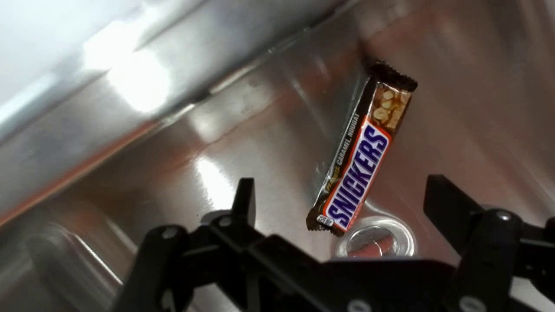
Seen from the camera, which is farther off, the brown packet at (x=361, y=151) or the round drain at (x=374, y=240)? Tell me briefly. The round drain is the farther one.
Guess how far point (x=401, y=121) is from the lens. Measure in mm. Tell me briefly. It's 210 mm away.
does point (x=402, y=150) exceed 100 mm in distance from the camera Yes
